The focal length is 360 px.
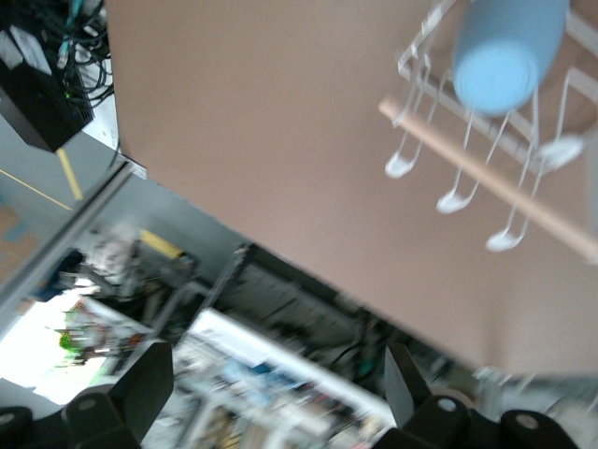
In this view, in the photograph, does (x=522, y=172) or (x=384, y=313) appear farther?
(x=384, y=313)

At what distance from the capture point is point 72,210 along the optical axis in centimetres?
80.0

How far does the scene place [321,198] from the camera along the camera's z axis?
2.283 ft

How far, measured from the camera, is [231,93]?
0.575m

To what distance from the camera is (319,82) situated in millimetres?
496

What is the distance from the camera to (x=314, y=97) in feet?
1.703

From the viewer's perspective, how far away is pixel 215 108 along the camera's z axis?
2.015 feet

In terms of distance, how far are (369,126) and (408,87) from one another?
0.278 feet

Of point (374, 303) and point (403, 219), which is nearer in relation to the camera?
point (403, 219)

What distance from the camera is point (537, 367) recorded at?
0.878m

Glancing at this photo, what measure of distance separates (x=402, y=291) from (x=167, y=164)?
0.614m

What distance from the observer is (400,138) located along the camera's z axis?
1.700 feet

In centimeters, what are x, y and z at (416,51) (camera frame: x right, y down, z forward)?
(13.0, -20.1, 41.0)

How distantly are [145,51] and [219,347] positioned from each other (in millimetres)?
1838

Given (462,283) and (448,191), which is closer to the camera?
(448,191)

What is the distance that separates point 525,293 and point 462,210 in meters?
0.246

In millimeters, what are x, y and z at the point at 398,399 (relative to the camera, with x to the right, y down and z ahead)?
(35, 62, 130)
